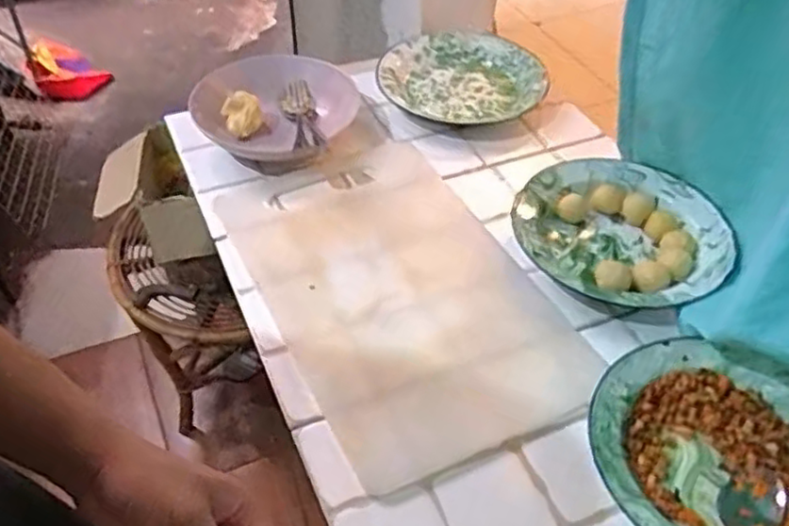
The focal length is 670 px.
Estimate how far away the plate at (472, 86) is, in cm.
86.9
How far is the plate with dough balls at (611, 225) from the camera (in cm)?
68.2
